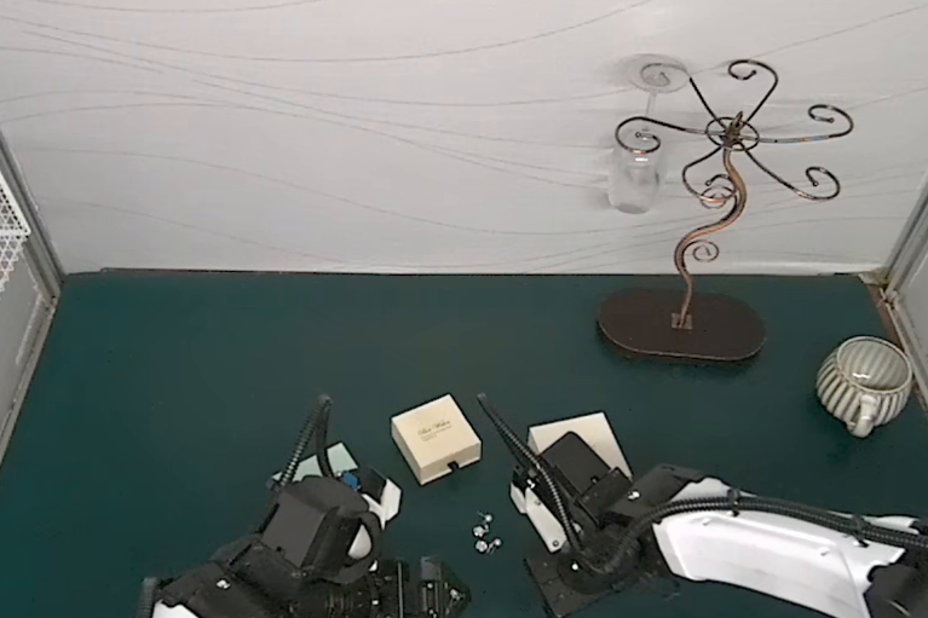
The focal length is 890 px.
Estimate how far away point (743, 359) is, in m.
1.131
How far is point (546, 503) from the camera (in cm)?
75.9
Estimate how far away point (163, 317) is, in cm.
120.6
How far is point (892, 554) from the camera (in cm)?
51.9
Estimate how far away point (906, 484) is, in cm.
104.9
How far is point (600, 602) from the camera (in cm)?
82.4
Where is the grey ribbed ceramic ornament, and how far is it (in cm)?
(868, 380), 111.0 cm
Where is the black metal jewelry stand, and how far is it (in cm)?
(681, 323), 116.9 cm
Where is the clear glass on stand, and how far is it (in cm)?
(633, 178), 106.1 cm
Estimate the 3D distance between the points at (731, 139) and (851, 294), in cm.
43.3
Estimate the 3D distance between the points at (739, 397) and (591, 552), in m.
0.511
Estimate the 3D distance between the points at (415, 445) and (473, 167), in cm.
40.0
